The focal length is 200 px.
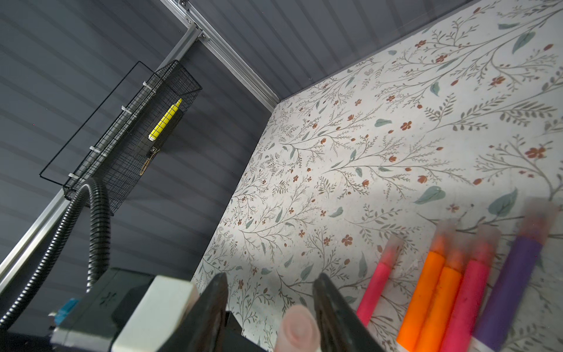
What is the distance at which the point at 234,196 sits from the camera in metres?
0.66

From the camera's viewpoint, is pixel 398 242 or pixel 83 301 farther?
pixel 398 242

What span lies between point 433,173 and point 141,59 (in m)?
0.75

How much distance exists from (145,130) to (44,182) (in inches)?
9.60

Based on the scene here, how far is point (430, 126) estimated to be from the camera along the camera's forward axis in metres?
0.29

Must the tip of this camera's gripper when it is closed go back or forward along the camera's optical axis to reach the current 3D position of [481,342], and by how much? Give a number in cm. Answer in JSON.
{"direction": "forward", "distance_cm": 6.6}

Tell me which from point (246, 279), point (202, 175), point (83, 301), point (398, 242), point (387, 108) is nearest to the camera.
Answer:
point (83, 301)

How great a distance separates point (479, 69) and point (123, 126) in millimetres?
747

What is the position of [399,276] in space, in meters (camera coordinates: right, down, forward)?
(0.151, 0.115, 0.231)

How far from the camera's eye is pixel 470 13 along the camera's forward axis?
1.114ft

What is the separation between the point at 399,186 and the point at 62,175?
2.360 ft

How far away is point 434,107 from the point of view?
30.3 centimetres

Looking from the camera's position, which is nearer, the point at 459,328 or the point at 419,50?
the point at 459,328

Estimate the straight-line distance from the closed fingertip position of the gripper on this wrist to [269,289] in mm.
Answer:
306

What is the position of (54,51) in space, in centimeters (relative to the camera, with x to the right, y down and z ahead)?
(-53.1, -27.8, 48.2)

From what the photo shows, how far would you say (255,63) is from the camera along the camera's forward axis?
74.0 cm

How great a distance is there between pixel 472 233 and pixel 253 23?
26.99 inches

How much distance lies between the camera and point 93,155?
50.3 centimetres

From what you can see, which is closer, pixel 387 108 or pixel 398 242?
pixel 398 242

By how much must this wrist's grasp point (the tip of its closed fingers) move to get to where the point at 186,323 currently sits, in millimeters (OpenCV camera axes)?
(-27, -4, -30)

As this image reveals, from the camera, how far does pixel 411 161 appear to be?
0.939 feet

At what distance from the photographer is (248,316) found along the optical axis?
0.36m

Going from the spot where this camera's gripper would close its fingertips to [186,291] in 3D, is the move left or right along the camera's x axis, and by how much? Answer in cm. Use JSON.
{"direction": "left", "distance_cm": 3.9}

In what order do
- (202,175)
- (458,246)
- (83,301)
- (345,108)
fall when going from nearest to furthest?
(83,301)
(458,246)
(345,108)
(202,175)

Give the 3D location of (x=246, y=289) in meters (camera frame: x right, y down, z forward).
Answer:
(-0.051, 0.224, 0.402)

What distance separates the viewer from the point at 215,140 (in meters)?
0.71

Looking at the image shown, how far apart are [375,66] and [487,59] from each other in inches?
8.14
